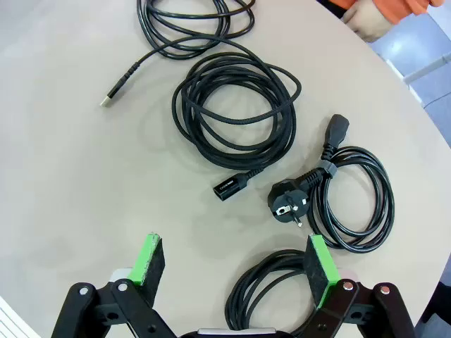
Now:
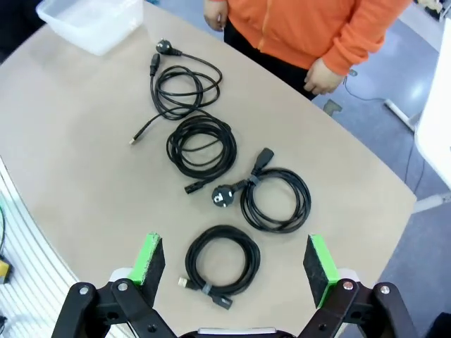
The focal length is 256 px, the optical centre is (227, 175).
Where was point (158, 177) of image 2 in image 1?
[159, 169]
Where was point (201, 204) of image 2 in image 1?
[244, 215]
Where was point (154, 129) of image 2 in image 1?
[146, 76]
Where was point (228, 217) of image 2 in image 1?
[289, 232]
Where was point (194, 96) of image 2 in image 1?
[215, 20]
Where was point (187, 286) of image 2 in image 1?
out of view
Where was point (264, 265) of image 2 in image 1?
hidden
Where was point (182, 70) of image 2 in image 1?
out of view
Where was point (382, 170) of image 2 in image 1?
[447, 152]
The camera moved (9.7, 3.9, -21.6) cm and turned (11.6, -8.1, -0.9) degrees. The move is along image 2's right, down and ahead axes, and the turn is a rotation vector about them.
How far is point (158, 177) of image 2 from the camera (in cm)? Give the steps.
Same point in image 1: (159, 169)
Lens distortion: small
Without the rotation = (159, 169) rotated by (-11.6, 8.1, 0.9) degrees = (196, 220)
Parallax in y = 220 - 177 = 43 px
Pixels from centre = 220 - 175 = 45 px
Depth = (focal length * move down - pixels from centre * move ahead) / parallax = (256 * 3.9 - 45 * (-21.6)) / 43 = (998.4 - (-972)) / 43 = 1970.4 / 43 = 45.8 cm
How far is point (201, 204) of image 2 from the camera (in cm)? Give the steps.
Same point in image 1: (244, 215)
Lens distortion: small
Without the rotation = (244, 215) rotated by (-11.6, 8.1, 0.9) degrees = (282, 273)
Parallax in x = 282 - 201 = 81 px
Pixels from centre = 282 - 227 = 55 px
Depth = (focal length * move right - pixels from centre * move ahead) / parallax = (256 * 9.7 - 55 * (-21.6)) / 81 = (2483.2 - (-1188)) / 81 = 3671.2 / 81 = 45.3 cm
